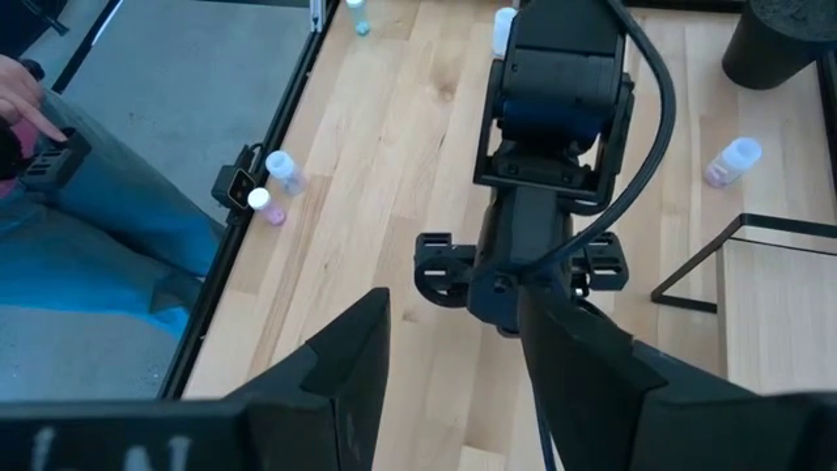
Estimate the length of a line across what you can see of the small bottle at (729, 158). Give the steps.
True size ≈ 3.5 cm
Endpoints: (721, 151), (744, 173)
Apparent size = √((744 - 721)² + (173 - 151)²) = 32 px
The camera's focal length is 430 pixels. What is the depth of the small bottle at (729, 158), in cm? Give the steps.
Depth = focal length × true size / apparent size = 430 × 3.5 / 32 = 47.0 cm
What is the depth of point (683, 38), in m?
0.615
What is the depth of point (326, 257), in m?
0.543
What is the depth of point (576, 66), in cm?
22.3
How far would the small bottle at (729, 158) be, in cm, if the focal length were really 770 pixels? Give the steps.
Depth = focal length × true size / apparent size = 770 × 3.5 / 32 = 84.2 cm
